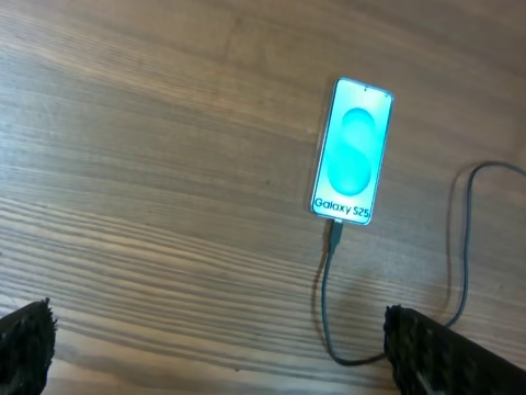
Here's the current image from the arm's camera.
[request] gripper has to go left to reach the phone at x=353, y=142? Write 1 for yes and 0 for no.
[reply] 0
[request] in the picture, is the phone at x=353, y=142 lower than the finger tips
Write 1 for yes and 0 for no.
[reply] 0
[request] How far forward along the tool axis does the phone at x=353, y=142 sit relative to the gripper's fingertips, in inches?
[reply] Approximately 11.6in
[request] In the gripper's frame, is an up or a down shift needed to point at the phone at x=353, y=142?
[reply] Down
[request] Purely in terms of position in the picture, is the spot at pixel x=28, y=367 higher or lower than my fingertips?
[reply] Lower
